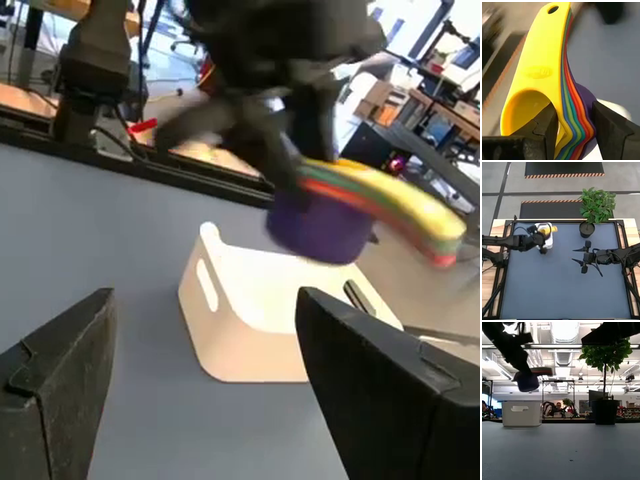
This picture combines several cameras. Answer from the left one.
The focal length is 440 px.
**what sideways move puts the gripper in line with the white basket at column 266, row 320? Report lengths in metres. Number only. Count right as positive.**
0.061

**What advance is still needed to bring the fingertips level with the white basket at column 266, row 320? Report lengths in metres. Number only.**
0.208

